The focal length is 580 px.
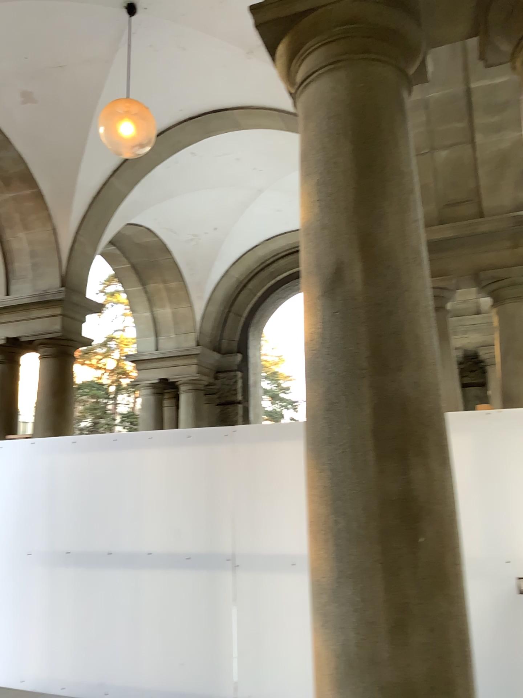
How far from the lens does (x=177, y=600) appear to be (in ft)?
14.9

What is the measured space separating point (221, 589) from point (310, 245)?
3.56 m

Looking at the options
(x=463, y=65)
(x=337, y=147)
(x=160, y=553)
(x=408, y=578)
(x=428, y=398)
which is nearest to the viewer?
(x=408, y=578)

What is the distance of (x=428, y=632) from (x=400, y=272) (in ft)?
2.95

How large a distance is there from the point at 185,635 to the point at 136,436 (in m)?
1.62

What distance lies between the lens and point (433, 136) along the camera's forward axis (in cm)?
453

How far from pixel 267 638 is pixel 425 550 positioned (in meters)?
3.31

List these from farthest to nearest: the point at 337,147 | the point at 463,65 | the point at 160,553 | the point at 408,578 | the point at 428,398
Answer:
the point at 160,553 > the point at 463,65 > the point at 337,147 > the point at 428,398 > the point at 408,578

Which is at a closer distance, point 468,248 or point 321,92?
point 321,92

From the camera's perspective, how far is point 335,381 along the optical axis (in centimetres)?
155

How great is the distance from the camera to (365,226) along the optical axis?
1.60 metres

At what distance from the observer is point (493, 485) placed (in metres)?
3.94

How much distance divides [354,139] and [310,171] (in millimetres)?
158

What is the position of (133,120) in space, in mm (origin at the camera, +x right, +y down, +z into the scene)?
(-884, -1543, 4035)

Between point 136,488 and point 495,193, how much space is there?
372 cm

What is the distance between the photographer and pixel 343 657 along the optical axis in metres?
1.41

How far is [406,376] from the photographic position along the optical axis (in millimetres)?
1513

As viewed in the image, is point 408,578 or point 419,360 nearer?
point 408,578

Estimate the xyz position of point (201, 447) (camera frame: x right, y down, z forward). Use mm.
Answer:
(-482, 865, 4746)

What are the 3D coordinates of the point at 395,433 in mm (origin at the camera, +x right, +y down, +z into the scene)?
(341, 233, 1467)

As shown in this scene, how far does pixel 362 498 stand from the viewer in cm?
145

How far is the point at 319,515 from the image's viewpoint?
60.3 inches

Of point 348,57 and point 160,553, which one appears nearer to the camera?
point 348,57
